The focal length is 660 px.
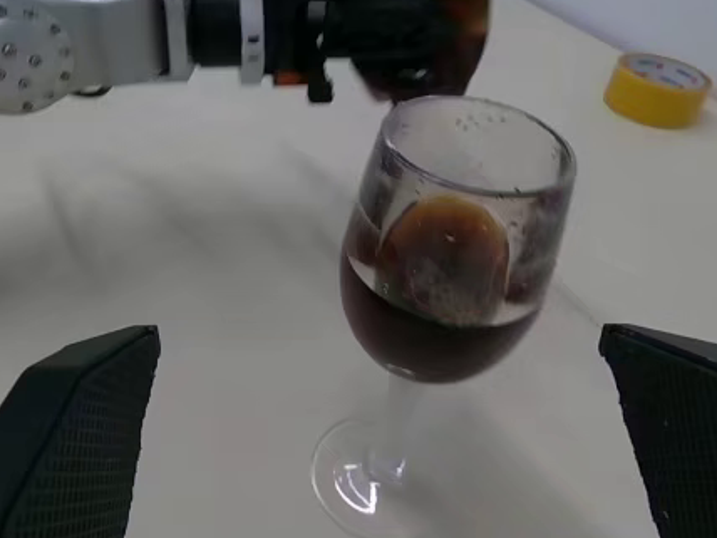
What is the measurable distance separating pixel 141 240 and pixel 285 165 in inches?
5.59

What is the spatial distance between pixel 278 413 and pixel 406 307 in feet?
0.501

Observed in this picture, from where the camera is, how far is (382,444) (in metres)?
0.311

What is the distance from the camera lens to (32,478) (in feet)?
0.196

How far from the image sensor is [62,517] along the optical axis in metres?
0.065

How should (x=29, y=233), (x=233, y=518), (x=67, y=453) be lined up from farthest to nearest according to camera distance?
(x=29, y=233)
(x=233, y=518)
(x=67, y=453)

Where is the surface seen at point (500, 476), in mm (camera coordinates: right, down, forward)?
(68, 101, 325)

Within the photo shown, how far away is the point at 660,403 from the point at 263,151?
0.465 metres

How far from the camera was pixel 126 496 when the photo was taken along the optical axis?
3.30 inches

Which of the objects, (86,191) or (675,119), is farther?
(675,119)

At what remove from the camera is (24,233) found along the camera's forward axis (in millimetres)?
406

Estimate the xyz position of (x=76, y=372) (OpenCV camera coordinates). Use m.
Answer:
(-0.032, 0.012, 0.073)

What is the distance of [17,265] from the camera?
383mm

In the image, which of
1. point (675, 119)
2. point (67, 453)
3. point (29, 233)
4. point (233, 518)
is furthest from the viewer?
point (675, 119)

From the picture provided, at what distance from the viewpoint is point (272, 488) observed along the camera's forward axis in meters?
0.299

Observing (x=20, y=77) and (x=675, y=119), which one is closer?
(x=20, y=77)

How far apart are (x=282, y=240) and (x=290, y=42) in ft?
0.468

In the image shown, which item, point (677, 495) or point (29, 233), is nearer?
point (677, 495)

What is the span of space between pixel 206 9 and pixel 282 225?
166 mm

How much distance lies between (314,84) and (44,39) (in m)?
0.138

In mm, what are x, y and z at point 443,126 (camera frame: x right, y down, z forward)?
(27, -47, 220)

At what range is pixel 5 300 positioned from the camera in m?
0.360

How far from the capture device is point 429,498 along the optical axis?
31.0cm
